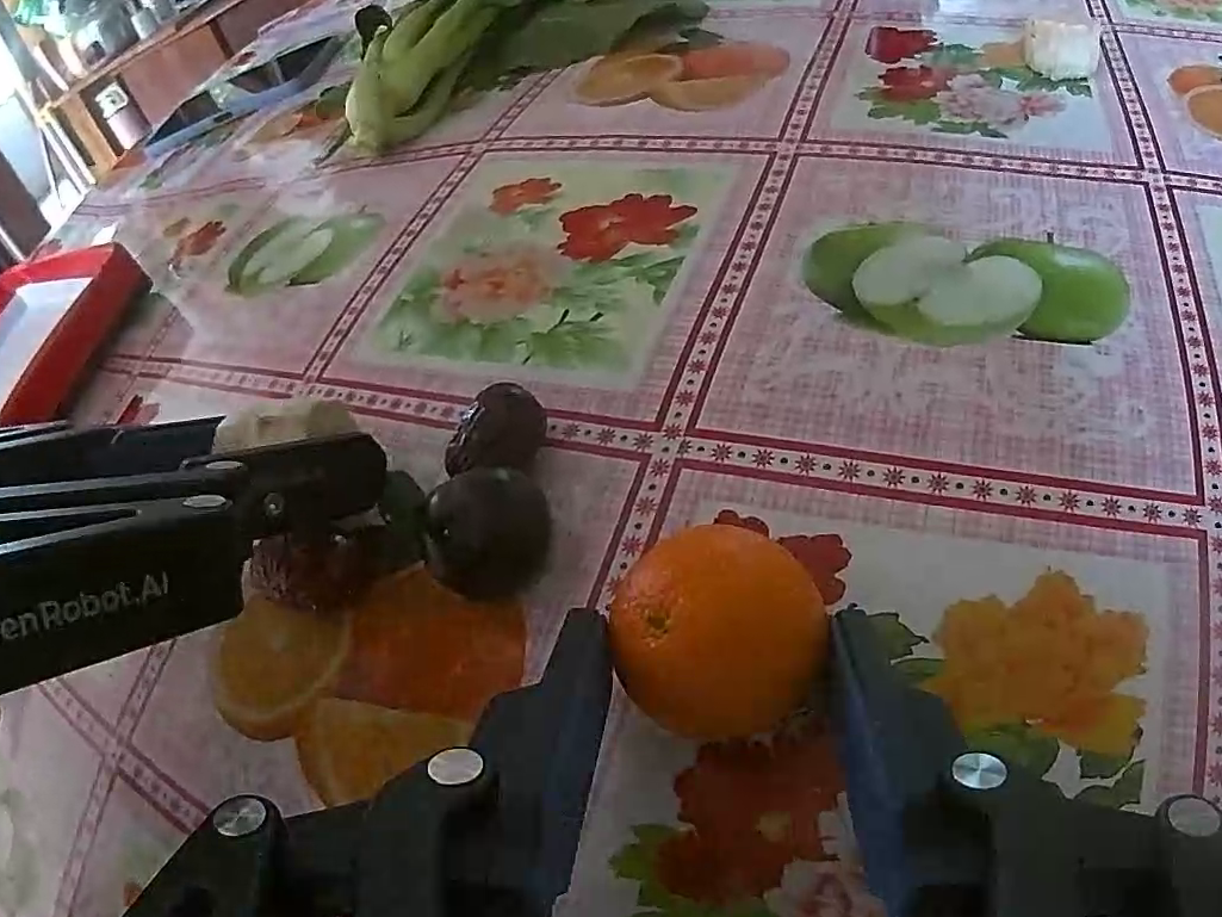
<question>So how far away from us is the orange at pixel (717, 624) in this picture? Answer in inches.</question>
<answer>4.3 inches</answer>
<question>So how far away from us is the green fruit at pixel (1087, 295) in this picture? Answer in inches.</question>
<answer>6.5 inches</answer>
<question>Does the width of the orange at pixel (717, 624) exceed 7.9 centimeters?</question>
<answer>no</answer>
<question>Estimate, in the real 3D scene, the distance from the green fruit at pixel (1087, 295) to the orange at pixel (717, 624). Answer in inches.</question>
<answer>5.1 inches</answer>
